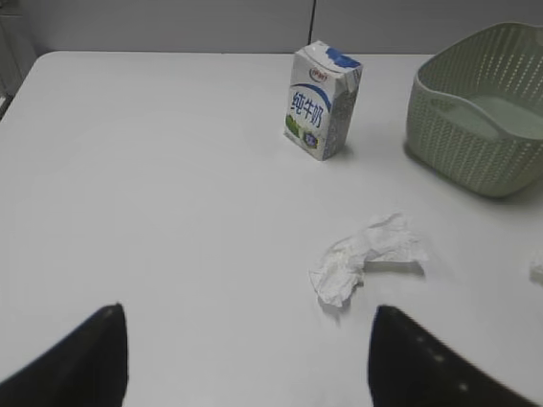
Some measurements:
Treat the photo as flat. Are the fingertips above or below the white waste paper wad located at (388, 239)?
below
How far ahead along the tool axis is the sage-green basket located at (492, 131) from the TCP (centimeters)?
33.4 centimeters
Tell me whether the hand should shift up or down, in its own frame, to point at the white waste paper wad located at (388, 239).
down
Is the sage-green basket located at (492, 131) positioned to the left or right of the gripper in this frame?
right
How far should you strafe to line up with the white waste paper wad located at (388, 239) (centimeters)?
right: 13.2 centimeters
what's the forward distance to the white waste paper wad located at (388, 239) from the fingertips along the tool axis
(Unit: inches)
11.7 inches
